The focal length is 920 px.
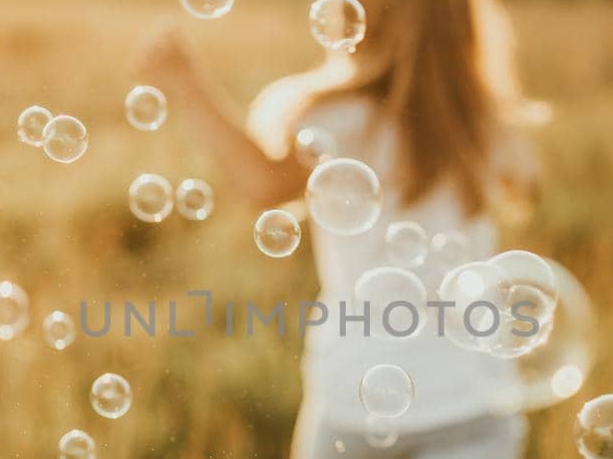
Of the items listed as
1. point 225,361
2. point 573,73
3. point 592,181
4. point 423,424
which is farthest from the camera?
point 573,73

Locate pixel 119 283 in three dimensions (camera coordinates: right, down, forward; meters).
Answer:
(-0.99, 0.29, 4.88)

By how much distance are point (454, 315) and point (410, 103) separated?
1.67ft

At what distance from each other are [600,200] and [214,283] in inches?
103

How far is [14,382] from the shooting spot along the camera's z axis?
3.42m

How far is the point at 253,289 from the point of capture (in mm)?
4706

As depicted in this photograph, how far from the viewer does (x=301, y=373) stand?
3.68 m

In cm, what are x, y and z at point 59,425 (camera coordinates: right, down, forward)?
(-86, 68, 315)

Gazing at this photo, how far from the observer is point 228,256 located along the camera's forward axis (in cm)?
524

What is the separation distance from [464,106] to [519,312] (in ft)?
1.67

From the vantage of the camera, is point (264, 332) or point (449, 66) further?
point (264, 332)

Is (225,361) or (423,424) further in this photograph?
(225,361)

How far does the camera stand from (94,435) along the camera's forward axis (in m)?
3.19

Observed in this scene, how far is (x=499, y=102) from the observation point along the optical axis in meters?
2.45

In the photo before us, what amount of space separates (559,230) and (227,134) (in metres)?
3.49

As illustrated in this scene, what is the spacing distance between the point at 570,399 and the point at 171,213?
315 cm

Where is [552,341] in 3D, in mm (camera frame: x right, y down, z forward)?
(698, 319, 2599)

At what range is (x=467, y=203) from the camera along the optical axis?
7.21 feet

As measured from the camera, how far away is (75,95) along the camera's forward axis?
28.9 feet

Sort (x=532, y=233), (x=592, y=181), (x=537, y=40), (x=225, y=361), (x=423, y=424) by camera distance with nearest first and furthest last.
(x=423, y=424)
(x=225, y=361)
(x=532, y=233)
(x=592, y=181)
(x=537, y=40)

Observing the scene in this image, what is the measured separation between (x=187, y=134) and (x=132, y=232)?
220cm

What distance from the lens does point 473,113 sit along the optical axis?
2240 mm
